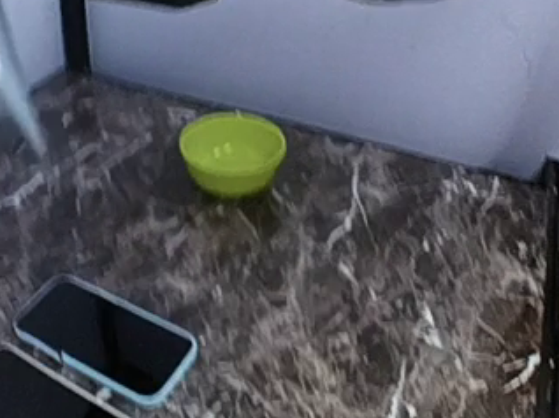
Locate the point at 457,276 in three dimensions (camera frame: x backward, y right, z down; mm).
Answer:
(-573, 174, 68)

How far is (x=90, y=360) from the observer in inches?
18.08

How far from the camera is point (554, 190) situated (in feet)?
2.295

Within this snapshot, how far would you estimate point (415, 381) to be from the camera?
0.476 meters

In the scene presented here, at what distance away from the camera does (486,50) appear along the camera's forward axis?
700mm

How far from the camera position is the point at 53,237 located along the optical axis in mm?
580

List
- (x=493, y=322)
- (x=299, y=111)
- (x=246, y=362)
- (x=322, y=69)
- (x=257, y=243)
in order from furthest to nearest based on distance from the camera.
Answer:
(x=299, y=111) > (x=322, y=69) > (x=257, y=243) > (x=493, y=322) > (x=246, y=362)

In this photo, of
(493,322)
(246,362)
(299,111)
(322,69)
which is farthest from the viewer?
(299,111)

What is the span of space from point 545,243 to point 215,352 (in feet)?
1.228

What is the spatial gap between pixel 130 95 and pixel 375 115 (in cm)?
33.9

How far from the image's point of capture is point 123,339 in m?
0.479

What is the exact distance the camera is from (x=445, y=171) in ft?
2.329

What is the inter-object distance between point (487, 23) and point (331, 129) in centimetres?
27.2

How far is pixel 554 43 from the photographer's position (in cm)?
66.2

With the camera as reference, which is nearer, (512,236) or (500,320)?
(500,320)

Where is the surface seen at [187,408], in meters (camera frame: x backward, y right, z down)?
(-0.445, -0.069, 0.154)

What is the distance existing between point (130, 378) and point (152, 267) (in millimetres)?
133

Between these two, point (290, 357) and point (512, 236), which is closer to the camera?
point (290, 357)

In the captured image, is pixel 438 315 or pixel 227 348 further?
pixel 438 315

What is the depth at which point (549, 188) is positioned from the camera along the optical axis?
702 mm

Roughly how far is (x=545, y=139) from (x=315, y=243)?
363mm

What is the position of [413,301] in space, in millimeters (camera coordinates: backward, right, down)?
(-547, 124, 86)
